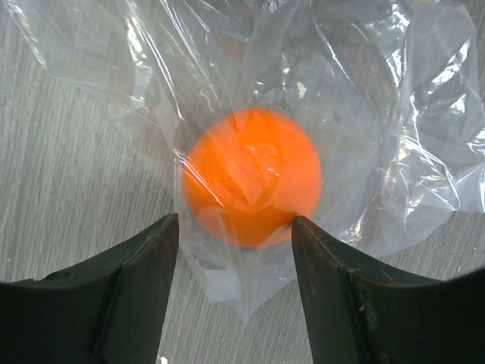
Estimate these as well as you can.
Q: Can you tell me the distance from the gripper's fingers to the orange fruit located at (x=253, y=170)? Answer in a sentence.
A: The gap between the jaw tips and the orange fruit located at (x=253, y=170) is about 27 mm.
